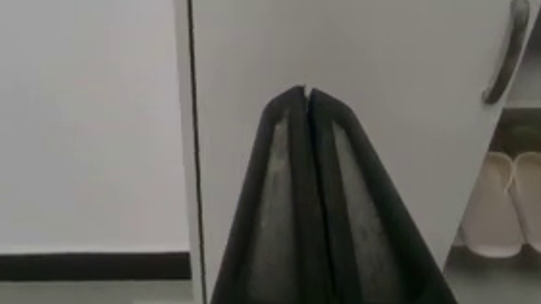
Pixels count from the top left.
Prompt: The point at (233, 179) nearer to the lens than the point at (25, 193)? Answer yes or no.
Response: yes

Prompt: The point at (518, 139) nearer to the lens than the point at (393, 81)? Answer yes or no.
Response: no

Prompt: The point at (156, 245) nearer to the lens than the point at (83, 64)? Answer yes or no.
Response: no

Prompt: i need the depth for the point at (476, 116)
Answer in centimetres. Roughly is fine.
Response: 56 centimetres

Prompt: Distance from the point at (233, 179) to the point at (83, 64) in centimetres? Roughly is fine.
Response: 39 centimetres

